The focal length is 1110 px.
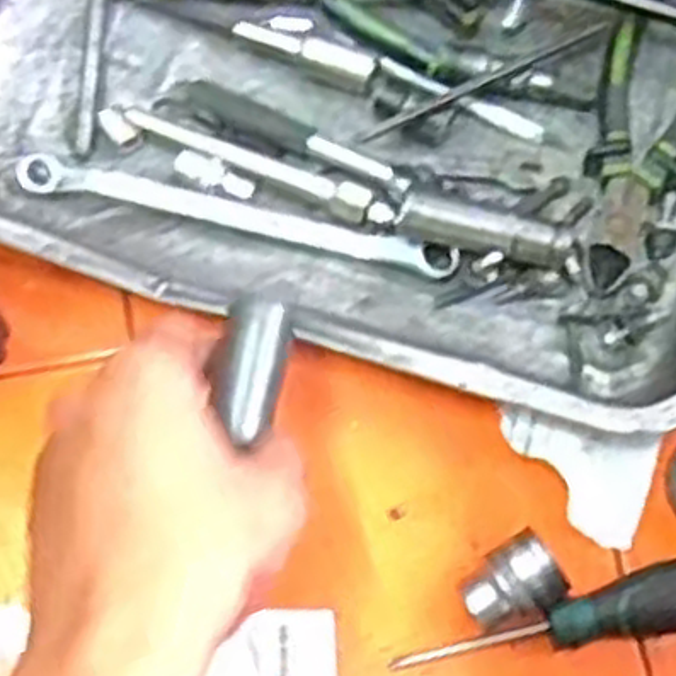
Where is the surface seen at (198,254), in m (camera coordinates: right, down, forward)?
(-0.066, -0.039, 0.523)

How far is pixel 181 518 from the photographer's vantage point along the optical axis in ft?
1.006

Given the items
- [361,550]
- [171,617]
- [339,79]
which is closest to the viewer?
[171,617]

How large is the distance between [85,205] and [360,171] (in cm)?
13.4

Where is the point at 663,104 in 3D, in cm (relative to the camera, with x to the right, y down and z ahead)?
(16.3, -11.7, 56.6)

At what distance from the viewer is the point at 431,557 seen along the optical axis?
1.655ft

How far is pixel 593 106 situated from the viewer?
1.856 feet

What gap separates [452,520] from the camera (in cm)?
50.7

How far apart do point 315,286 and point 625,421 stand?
15.1cm

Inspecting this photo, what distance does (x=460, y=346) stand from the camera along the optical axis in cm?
52.0

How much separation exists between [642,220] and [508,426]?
0.117m

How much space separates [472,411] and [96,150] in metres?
0.221

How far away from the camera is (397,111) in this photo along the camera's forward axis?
550 millimetres

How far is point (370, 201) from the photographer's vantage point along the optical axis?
531 mm

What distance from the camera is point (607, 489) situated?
20.10 inches

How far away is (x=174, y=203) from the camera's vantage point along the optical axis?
20.71 inches

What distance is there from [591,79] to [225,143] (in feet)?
0.625

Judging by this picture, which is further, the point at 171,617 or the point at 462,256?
the point at 462,256

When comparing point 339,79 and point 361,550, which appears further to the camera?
point 339,79

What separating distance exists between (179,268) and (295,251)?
5.6cm

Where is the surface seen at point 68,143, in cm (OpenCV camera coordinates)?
(-13.3, -9.6, 54.1)

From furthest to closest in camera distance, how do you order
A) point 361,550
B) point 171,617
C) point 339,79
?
point 339,79
point 361,550
point 171,617
